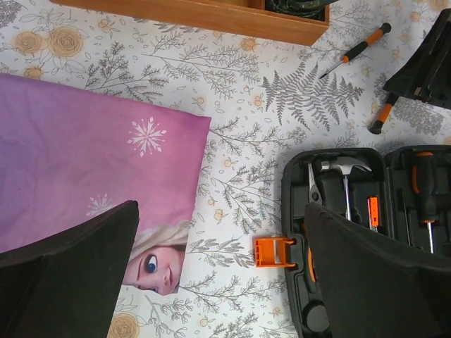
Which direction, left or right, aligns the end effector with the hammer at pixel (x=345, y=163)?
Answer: right
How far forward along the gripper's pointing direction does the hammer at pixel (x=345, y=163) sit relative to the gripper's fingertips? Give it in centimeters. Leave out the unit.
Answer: 16.0
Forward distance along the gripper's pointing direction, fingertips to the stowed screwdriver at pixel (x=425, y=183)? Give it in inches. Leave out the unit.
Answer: 5.7
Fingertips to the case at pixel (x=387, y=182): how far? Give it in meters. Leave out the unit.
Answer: 0.308
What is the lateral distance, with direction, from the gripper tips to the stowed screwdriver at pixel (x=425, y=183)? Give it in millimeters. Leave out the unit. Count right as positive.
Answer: 277
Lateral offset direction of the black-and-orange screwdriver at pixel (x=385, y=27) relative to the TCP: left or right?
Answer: right
